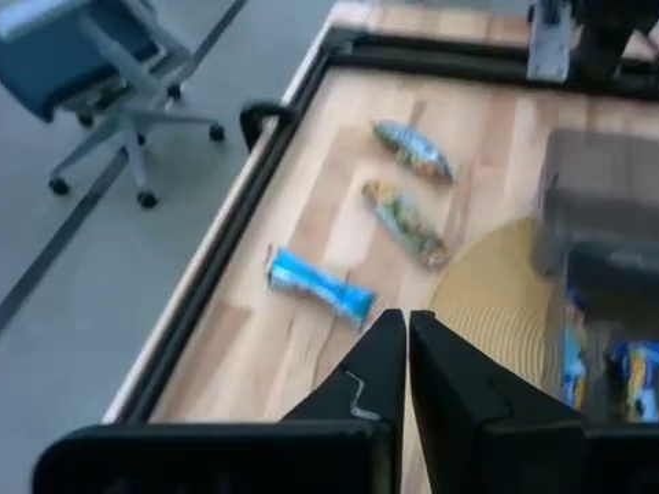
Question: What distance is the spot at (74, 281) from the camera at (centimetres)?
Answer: Approx. 156.0 cm

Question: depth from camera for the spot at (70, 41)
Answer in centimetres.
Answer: Approx. 142.4 cm

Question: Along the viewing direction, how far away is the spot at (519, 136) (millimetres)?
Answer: Approx. 536 mm

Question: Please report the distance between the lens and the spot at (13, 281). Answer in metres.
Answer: Approx. 1.599 m

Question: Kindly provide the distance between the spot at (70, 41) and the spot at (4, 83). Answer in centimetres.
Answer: Approx. 23.3 cm

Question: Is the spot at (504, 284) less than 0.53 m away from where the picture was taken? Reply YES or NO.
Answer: YES

